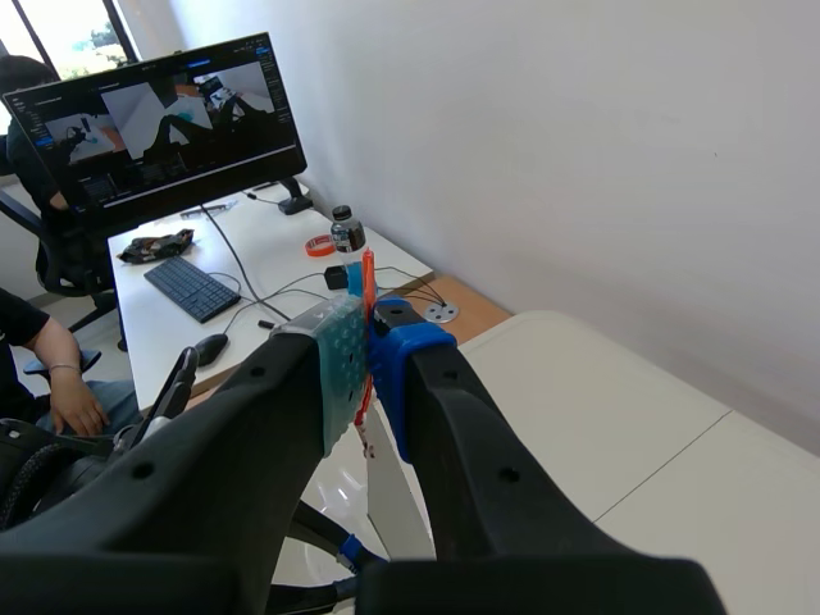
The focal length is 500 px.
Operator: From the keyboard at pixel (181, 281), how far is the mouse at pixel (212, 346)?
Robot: 0.39 m
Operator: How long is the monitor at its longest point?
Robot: 0.61 m
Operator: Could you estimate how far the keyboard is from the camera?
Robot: 1.38 m
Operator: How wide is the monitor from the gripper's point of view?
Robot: 0.36 m
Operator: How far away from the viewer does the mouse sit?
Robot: 1.09 m
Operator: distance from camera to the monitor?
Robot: 1.26 m
